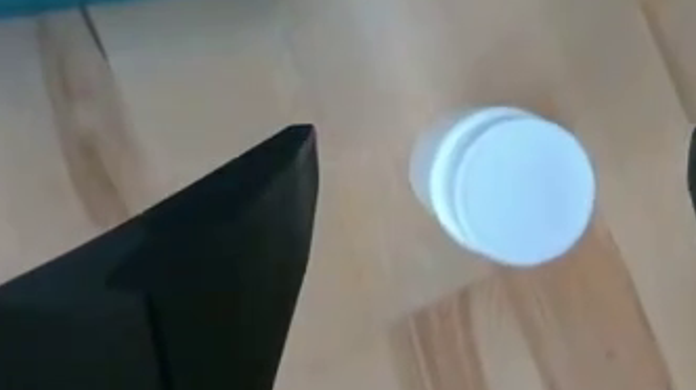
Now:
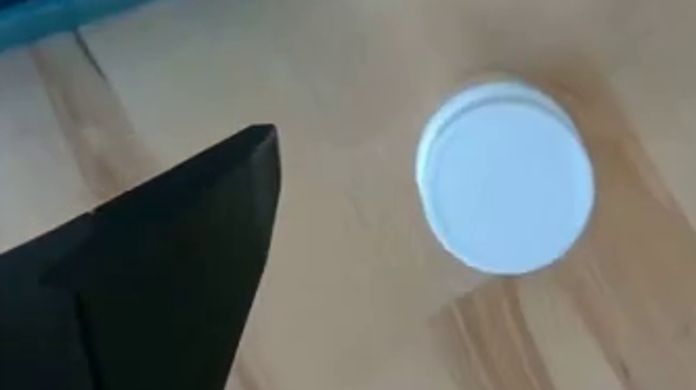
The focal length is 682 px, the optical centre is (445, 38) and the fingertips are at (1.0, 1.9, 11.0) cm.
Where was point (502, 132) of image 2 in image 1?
[526, 145]
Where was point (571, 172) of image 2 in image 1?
[578, 183]
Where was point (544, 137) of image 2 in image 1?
[561, 151]
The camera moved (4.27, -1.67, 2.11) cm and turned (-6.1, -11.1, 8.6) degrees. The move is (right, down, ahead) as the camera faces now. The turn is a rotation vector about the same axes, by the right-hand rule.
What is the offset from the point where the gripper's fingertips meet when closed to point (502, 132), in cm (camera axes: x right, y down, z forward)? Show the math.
Match in image 1: (526, 145)
Lens distortion: small
With the camera's turn undone = (526, 145) rotated by (6.1, 11.1, -8.6) degrees = (673, 51)
Parallax in x = 673 - 502 = 171 px
Pixels from centre = 673 - 445 = 228 px
Depth = (focal length * move right - pixels from centre * move ahead) / parallax = (682 * 4.27 - 228 * 2.11) / 171 = (2912.14 - 481.08) / 171 = 2431.06 / 171 = 14.2 cm
Right of the camera = (x - centre x) * depth / focal length = (502 - 445) * 14.2 / 682 = 1.2 cm
Down from the camera = (y - centre y) * depth / focal length = (132 - 38) * 14.2 / 682 = 2.0 cm
Offset = (right, down, depth) - fingertips = (1.2, 2.0, 14.2) - (1.0, 1.9, 11.0) = (0.2, 0.1, 3.2) cm
Between the fingers? no
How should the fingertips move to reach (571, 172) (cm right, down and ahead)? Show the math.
Match in image 1: (578, 183)
Lens distortion: small
With the camera's turn undone = (578, 183) rotated by (6.1, 11.1, -8.6) degrees = (735, 83)
Parallax in x = 735 - 571 = 164 px
Pixels from centre = 735 - 445 = 290 px
Depth = (focal length * move right - pixels from centre * move ahead) / parallax = (682 * 4.27 - 290 * 2.11) / 164 = (2912.14 - 611.9) / 164 = 2300.24 / 164 = 14.0 cm
Right of the camera = (x - centre x) * depth / focal length = (571 - 445) * 14.0 / 682 = 2.6 cm
Down from the camera = (y - centre y) * depth / focal length = (172 - 38) * 14.0 / 682 = 2.8 cm
Offset = (right, down, depth) - fingertips = (2.6, 2.8, 14.0) - (1.0, 1.9, 11.0) = (1.6, 0.9, 3.0) cm
Between the fingers? no
